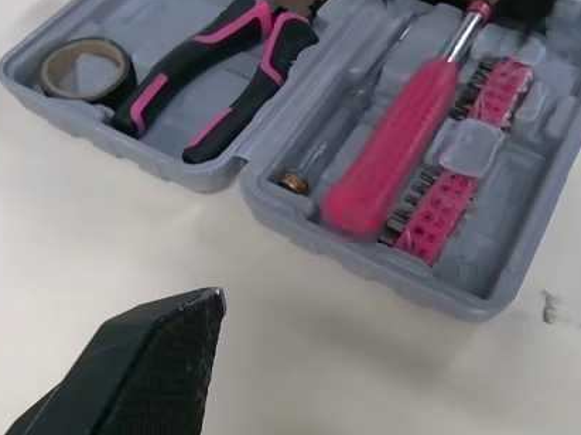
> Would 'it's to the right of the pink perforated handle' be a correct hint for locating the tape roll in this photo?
no
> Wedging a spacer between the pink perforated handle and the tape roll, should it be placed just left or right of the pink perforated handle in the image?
left
